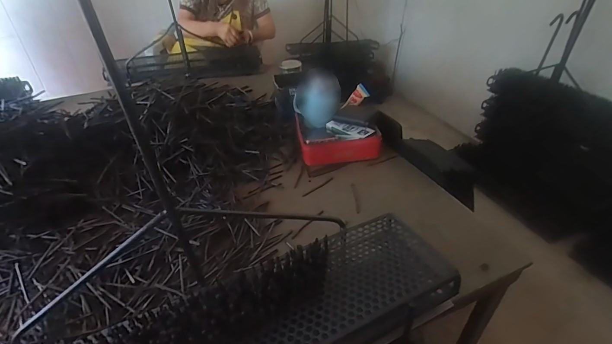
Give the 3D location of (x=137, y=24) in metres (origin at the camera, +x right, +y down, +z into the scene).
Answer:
(-0.907, -0.795, 1.778)

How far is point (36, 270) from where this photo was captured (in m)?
0.56

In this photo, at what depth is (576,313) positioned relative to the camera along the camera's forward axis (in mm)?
1058

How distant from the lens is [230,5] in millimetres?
1451

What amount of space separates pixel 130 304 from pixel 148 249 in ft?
0.32

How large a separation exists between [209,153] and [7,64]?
1.62m

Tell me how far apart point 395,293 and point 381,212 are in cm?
26.3

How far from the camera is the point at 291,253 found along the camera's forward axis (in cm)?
45.3

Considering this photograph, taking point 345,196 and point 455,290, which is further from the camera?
point 345,196

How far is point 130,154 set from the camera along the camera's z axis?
719 millimetres

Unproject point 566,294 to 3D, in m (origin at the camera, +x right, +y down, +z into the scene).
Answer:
(0.830, 0.391, 1.051)

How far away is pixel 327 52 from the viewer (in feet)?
6.85

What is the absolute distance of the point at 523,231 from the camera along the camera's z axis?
50.30 inches

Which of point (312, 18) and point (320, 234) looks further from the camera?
point (312, 18)

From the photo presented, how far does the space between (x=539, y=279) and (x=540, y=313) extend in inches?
5.83

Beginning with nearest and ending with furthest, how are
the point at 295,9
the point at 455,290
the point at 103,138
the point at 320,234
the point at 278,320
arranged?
the point at 278,320 < the point at 455,290 < the point at 320,234 < the point at 103,138 < the point at 295,9

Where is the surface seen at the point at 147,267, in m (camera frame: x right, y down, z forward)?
(-0.264, 0.160, 0.550)

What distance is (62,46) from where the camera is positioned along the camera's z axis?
1717mm

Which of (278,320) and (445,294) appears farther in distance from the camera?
(445,294)

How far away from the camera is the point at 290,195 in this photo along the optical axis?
71.5cm

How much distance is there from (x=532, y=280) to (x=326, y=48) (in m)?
1.62

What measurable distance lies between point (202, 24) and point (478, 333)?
4.387ft

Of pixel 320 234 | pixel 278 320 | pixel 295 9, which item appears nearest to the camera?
pixel 278 320
